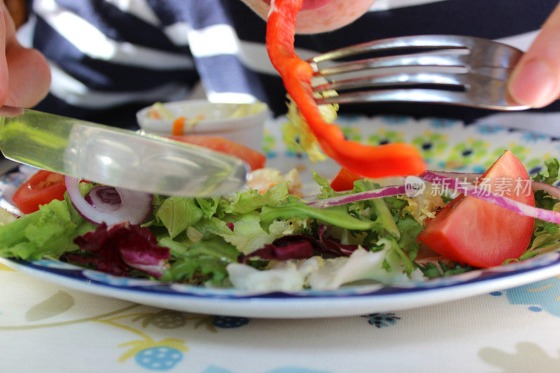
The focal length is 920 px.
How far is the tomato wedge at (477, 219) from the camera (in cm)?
31.3
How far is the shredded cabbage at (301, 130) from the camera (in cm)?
34.2
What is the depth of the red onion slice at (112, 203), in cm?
33.2
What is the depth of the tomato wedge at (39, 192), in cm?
35.8
